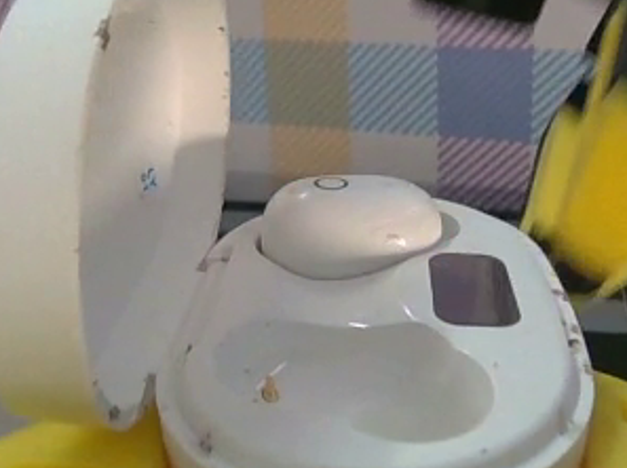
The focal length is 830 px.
Query: Mirror the photo across its vertical centre line. From the white earbud near (336, 226), which way is the lid now, right or left?
Result: right
Query: A vertical line sweeps across the photo from right to left. Which does it reach last, the white earbud near (336, 226) or the lid?
Result: the lid
